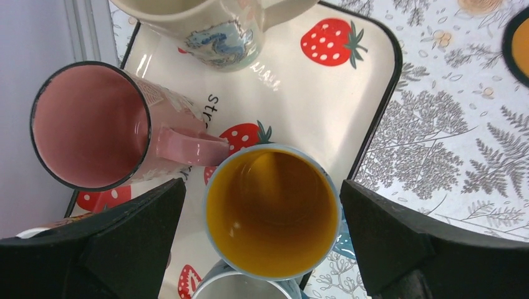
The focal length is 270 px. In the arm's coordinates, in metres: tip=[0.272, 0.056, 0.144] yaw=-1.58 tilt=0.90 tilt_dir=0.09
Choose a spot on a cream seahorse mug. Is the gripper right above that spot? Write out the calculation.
Cream seahorse mug: pixel (217, 28)
Where the gripper would land: (279, 173)
Error right in the picture ≈ -0.031 m
Error up in the picture ≈ 0.098 m
Picture right, in the arm's axes = (cos(yaw), sin(yaw)) = (cos(-1.58), sin(-1.58)) = (-0.009, -1.000)
Picture up, in the arm's axes = (-sin(yaw), cos(yaw)) = (1.000, -0.009)
Move = error right · picture right + error up · picture up = -0.031 · (-0.009, -1.000) + 0.098 · (1.000, -0.009) = (0.098, 0.030) m
Goal = tip + move = (0.272, 0.056) + (0.098, 0.030) = (0.370, 0.086) m
Distance to move = √(0.098² + 0.030²) = 0.102 m
Lined up (within 0.02 m)? 0.102 ≥ 0.02, so no
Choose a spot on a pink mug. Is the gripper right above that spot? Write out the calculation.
Pink mug: pixel (118, 129)
Where the gripper would land: (279, 173)
Error right in the picture ≈ -0.148 m
Error up in the picture ≈ 0.043 m
Picture right, in the arm's axes = (cos(yaw), sin(yaw)) = (cos(-1.58), sin(-1.58)) = (-0.009, -1.000)
Picture up, in the arm's axes = (-sin(yaw), cos(yaw)) = (1.000, -0.009)
Move = error right · picture right + error up · picture up = -0.148 · (-0.009, -1.000) + 0.043 · (1.000, -0.009) = (0.044, 0.148) m
Goal = tip + move = (0.272, 0.056) + (0.044, 0.148) = (0.316, 0.204) m
Distance to move = √(0.044² + 0.148²) = 0.154 m
Lined up (within 0.02 m)? 0.154 ≥ 0.02, so no
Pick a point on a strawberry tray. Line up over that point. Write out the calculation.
Strawberry tray: pixel (304, 101)
Where the gripper would land: (279, 173)
Error right in the picture ≈ 0.024 m
Error up in the picture ≈ 0.073 m
Picture right, in the arm's axes = (cos(yaw), sin(yaw)) = (cos(-1.58), sin(-1.58)) = (-0.009, -1.000)
Picture up, in the arm's axes = (-sin(yaw), cos(yaw)) = (1.000, -0.009)
Move = error right · picture right + error up · picture up = 0.024 · (-0.009, -1.000) + 0.073 · (1.000, -0.009) = (0.073, -0.025) m
Goal = tip + move = (0.272, 0.056) + (0.073, -0.025) = (0.345, 0.031) m
Distance to move = √(0.073² + (-0.025)²) = 0.077 m
Lined up already (within 0.02 m)? 0.077 ≥ 0.02, so no
